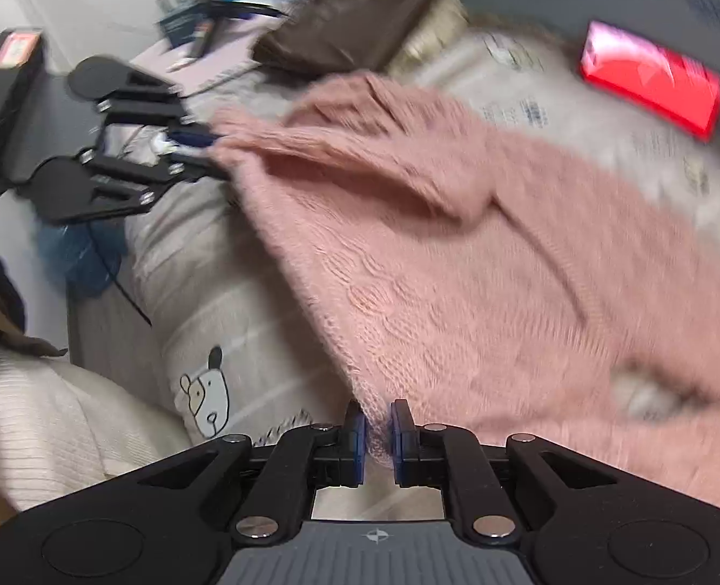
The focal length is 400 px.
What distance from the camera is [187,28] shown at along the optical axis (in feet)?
2.54

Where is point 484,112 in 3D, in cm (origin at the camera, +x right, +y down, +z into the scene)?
(11.4, -17.0, 34.0)

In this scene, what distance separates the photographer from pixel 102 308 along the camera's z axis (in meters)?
1.50

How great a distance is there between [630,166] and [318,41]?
0.35 metres

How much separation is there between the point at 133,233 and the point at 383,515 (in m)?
0.36

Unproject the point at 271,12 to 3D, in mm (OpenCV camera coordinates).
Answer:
(-188, -588, 685)

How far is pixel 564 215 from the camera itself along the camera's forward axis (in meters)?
0.25

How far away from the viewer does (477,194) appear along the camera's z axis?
0.830 ft

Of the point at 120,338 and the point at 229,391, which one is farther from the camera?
the point at 120,338

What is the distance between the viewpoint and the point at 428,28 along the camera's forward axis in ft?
1.27

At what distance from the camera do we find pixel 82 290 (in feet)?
5.22

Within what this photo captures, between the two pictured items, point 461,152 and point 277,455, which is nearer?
point 277,455

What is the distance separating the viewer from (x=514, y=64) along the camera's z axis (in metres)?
0.38

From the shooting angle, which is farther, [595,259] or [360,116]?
[360,116]

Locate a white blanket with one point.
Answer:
(26, 418)

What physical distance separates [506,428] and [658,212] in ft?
0.67

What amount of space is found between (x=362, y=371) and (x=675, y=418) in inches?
7.15

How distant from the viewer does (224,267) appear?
30.1cm
